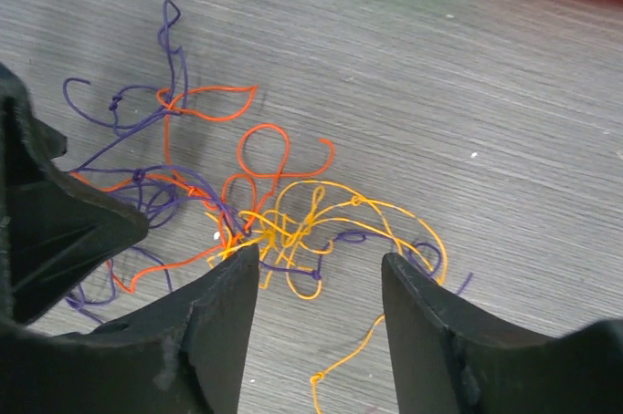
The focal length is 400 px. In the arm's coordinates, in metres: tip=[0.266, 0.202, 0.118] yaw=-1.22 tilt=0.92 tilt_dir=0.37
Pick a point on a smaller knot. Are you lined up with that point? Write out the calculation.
Smaller knot: at (140, 174)
Spot straight below the gripper: (327, 247)
Offset right in the picture ≈ -0.121 m
Offset up in the picture ≈ 0.047 m
Picture right, in the arm's axes = (cos(yaw), sin(yaw)) = (cos(-1.22), sin(-1.22)) = (0.344, -0.939)
Picture up, in the arm's axes = (-sin(yaw), cos(yaw)) = (0.939, 0.344)
Move = offset right × picture right + offset up × picture up = -0.121 × (0.344, -0.939) + 0.047 × (0.939, 0.344) = (0.003, 0.130) m
Goal = tip + move = (0.266, 0.202) + (0.003, 0.130) = (0.269, 0.332) m
Length of the move = √(0.003² + 0.130²) = 0.130 m
Lined up (within 0.02 m)? 0.130 ≥ 0.02, so no
